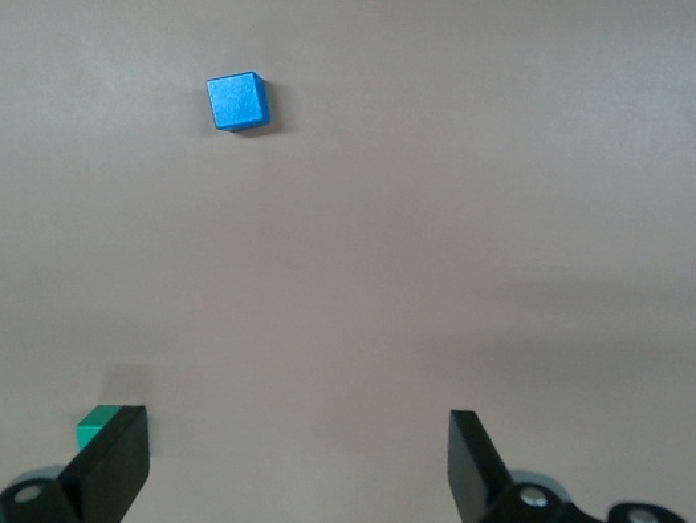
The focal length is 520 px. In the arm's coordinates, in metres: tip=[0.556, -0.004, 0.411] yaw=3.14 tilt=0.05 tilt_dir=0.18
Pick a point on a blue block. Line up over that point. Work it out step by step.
Blue block: pixel (237, 94)
Going straight down, the gripper lands at: (343, 243)
Gap right in the image ≈ -0.100 m
Gap up in the image ≈ 0.155 m
Image right, in the arm's axes = (cos(yaw), sin(yaw)) = (cos(3.14), sin(3.14)) = (-1.000, 0.002)
Image up, in the arm's axes = (-sin(yaw), cos(yaw)) = (-0.002, -1.000)
Move = gap right * image right + gap up * image up = -0.100 * (-1.000, 0.002) + 0.155 * (-0.002, -1.000) = (0.100, -0.155) m
New position = tip + move = (0.556, -0.004) + (0.100, -0.155) = (0.656, -0.159) m
Distance to move = sqrt(0.100^2 + (-0.155)^2) = 0.184 m
Lined up before moving (within 0.02 m)? 0.184 >= 0.02, so no
